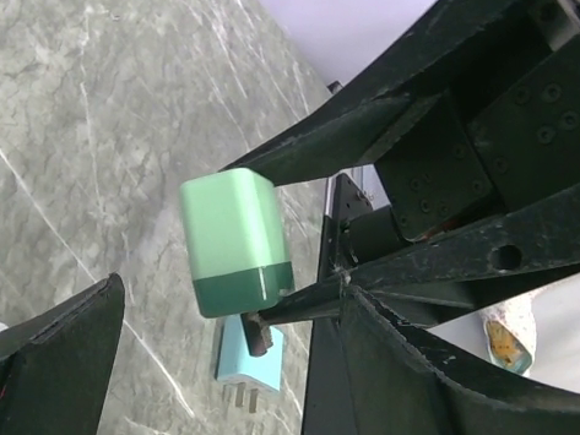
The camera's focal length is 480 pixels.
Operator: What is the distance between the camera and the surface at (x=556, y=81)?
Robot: Depth: 0.149 meters.
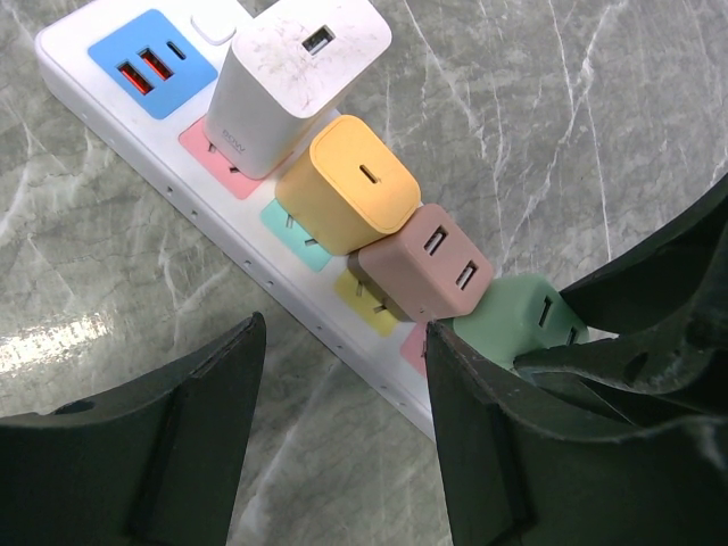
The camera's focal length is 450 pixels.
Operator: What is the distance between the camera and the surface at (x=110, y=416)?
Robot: Depth: 0.068 meters.
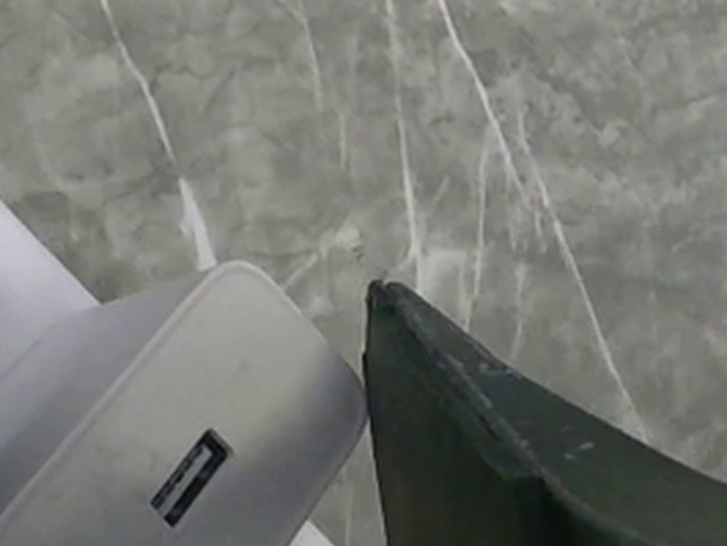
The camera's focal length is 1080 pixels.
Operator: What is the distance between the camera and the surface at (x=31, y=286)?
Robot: Depth: 0.174 meters.
